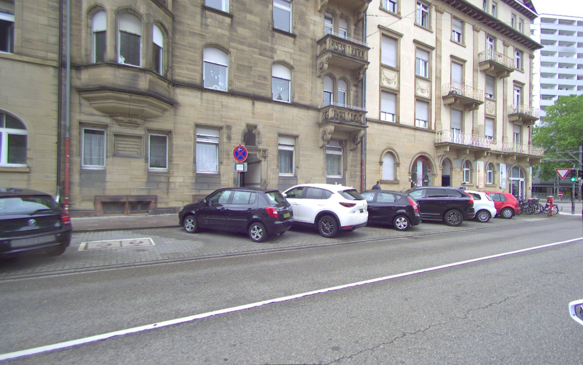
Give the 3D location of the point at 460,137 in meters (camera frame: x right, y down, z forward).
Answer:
(12.65, -3.42, 22.70)

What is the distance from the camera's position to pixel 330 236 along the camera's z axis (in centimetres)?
943

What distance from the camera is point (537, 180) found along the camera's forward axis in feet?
258

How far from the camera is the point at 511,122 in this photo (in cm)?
2916

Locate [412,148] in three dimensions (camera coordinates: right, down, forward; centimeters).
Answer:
(845, -244, 2121)

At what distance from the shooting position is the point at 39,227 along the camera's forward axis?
18.9ft

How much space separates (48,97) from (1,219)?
24.4 feet

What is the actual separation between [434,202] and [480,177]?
15858 millimetres

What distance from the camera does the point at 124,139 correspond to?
39.9ft

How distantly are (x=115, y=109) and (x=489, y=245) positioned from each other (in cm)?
1344

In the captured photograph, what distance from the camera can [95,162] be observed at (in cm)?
1176

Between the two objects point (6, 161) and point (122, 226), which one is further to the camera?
point (6, 161)

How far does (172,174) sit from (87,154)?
124 inches

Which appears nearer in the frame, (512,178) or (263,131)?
(263,131)

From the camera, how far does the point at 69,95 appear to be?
36.3ft

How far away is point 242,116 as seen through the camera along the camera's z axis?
48.0ft

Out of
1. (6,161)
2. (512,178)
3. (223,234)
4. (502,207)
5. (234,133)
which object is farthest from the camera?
(512,178)

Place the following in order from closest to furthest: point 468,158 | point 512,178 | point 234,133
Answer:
point 234,133 → point 468,158 → point 512,178

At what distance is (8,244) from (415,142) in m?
21.5

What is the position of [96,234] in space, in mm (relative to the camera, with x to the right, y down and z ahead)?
(-5550, 1361, 8426)

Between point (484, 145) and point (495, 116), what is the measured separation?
195 inches

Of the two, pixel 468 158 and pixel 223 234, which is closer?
pixel 223 234

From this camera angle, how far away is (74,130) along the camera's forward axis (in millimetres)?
11145
